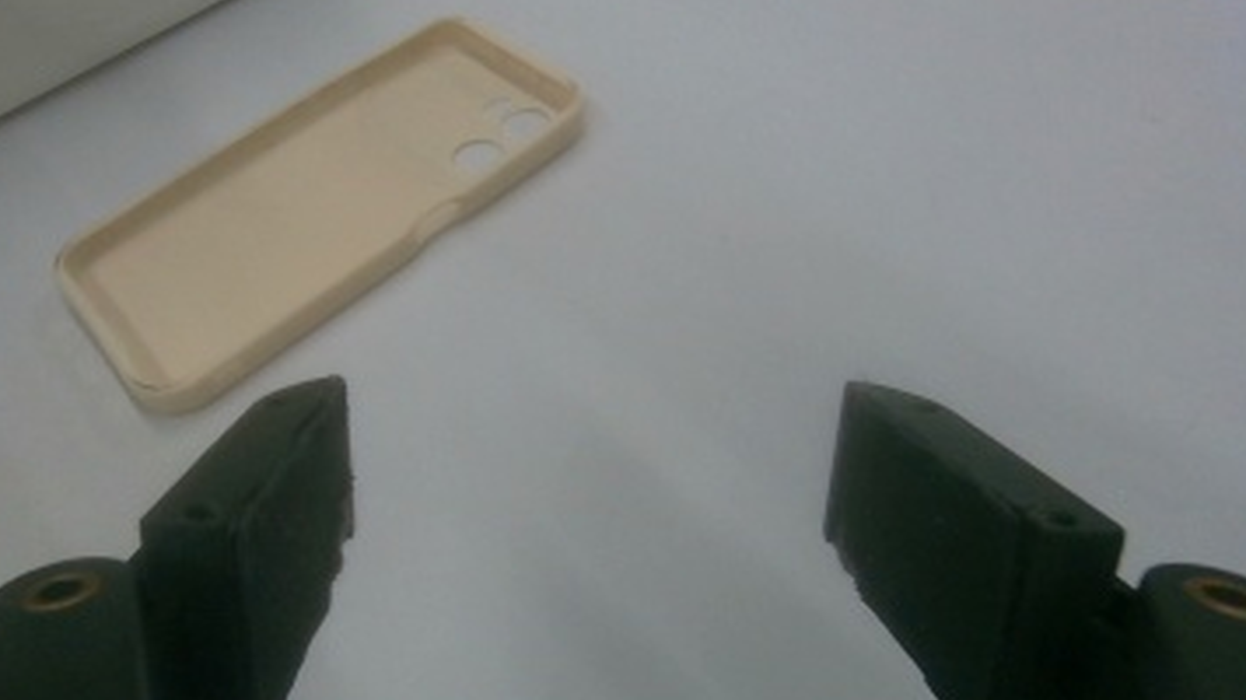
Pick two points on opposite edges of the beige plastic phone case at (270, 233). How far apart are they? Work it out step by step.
Real size: about 17.0 cm
Endpoints: (102, 346), (531, 61)
Apparent size = sqrt((531 - 102)^2 + (346 - 61)^2) = 515 px
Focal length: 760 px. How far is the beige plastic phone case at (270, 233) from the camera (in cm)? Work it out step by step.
Depth = focal length * real size / apparent size = 760 * 17.0 / 515 = 25.1 cm
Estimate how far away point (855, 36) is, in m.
0.27
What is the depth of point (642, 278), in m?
0.22
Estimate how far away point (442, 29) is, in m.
0.29
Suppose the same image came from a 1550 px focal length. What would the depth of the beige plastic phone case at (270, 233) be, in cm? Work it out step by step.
Depth = focal length * real size / apparent size = 1550 * 17.0 / 515 = 51.2 cm
